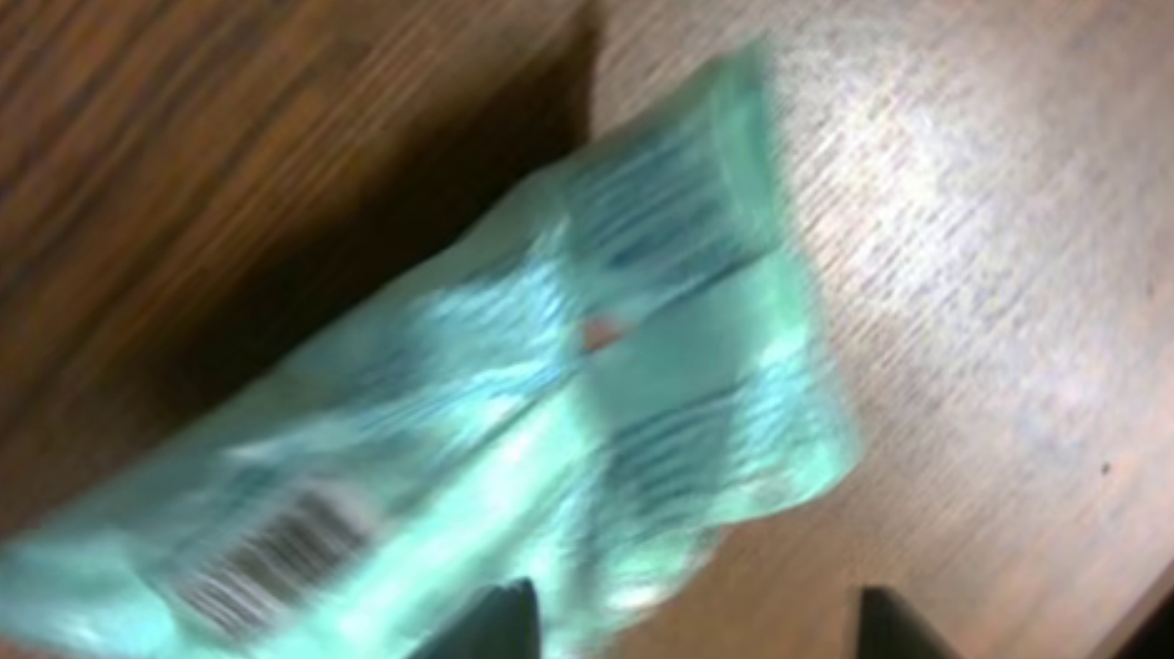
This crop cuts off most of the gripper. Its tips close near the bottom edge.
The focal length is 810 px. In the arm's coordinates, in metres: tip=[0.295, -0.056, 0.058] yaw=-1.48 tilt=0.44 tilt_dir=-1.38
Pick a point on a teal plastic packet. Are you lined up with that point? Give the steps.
Teal plastic packet: pixel (565, 405)
Going straight down, the gripper lands at: (568, 472)
Offset right in the picture ~ 0.001 m
Offset up in the picture ~ 0.011 m
Picture right, in the arm's axes = (cos(yaw), sin(yaw)) = (cos(-1.48), sin(-1.48)) = (0.091, -0.996)
Picture up, in the arm's axes = (-sin(yaw), cos(yaw)) = (0.996, 0.091)
Move = offset right * picture right + offset up * picture up = 0.001 * (0.091, -0.996) + 0.011 * (0.996, 0.091) = (0.011, 0.000) m
Target = tip + move = (0.295, -0.056) + (0.011, 0.000) = (0.306, -0.056) m
Distance to move = sqrt(0.011**2 + 0.000**2) = 0.011 m
Lined up (within 0.02 m)? 0.011 < 0.02, so yes
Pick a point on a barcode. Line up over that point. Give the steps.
Barcode: pixel (261, 577)
Going straight down, the gripper lands at: (568, 472)
Offset right in the picture ~ -0.044 m
Offset up in the picture ~ -0.002 m
Picture right, in the arm's axes = (cos(yaw), sin(yaw)) = (cos(-1.48), sin(-1.48)) = (0.091, -0.996)
Picture up, in the arm's axes = (-sin(yaw), cos(yaw)) = (0.996, 0.091)
Move = offset right * picture right + offset up * picture up = -0.044 * (0.091, -0.996) + (-0.002) * (0.996, 0.091) = (-0.006, 0.044) m
Target = tip + move = (0.295, -0.056) + (-0.006, 0.044) = (0.289, -0.012) m
Distance to move = sqrt((-0.006)**2 + 0.044**2) = 0.044 m
Lined up before moving (within 0.02 m)? 0.044 >= 0.02, so no
